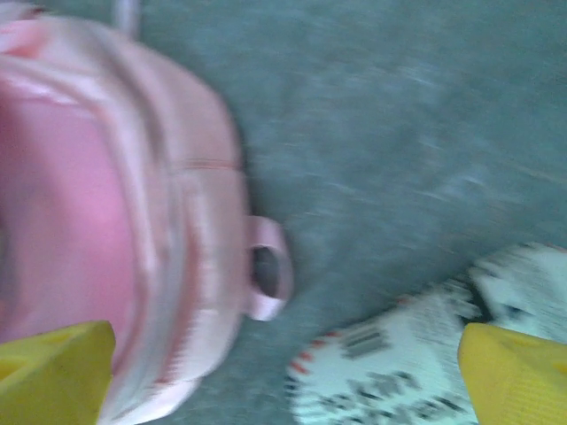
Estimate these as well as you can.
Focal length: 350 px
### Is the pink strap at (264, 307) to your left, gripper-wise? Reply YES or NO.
YES

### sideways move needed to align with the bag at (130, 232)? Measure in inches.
left: 4 inches

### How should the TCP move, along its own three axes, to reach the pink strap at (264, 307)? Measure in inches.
left: 1 inch, down: 3 inches, forward: 4 inches

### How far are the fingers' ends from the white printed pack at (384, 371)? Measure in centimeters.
9 centimeters

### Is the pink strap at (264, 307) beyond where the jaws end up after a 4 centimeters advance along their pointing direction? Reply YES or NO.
YES

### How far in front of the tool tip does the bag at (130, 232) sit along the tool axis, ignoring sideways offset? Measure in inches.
5 inches

